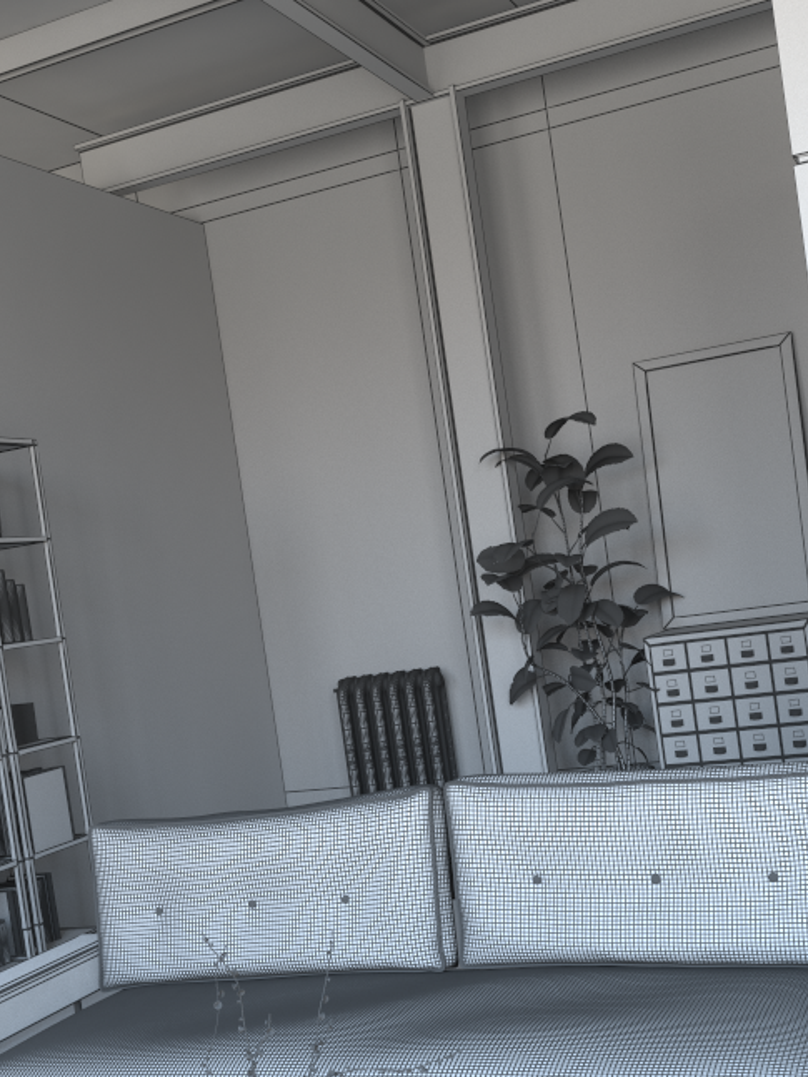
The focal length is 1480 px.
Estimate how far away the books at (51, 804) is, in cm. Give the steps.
Edges: (42, 770), (54, 847)
Physical size ≈ 32.0 cm
Size in the image = √((54 − 42)² + (847 − 770)²) = 78 px
Depth = focal length × physical size ÷ size in the image = 1480 × 32.0 ÷ 78 = 607.2 cm
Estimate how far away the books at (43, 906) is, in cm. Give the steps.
Edges: (37, 873), (49, 946)
Physical size ≈ 30.9 cm
Size in the image = √((49 − 37)² + (946 − 873)²) = 74 px
Depth = focal length × physical size ÷ size in the image = 1480 × 30.9 ÷ 74 = 618.0 cm
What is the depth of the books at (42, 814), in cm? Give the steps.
Edges: (42, 770), (53, 847)
Physical size ≈ 31.9 cm
Size in the image = √((53 − 42)² + (847 − 770)²) = 78 px
Depth = focal length × physical size ÷ size in the image = 1480 × 31.9 ÷ 78 = 605.3 cm
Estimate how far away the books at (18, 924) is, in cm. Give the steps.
Edges: (14, 884), (19, 956)
Physical size ≈ 29.5 cm
Size in the image = √((19 − 14)² + (956 − 884)²) = 72 px
Depth = focal length × physical size ÷ size in the image = 1480 × 29.5 ÷ 72 = 606.4 cm
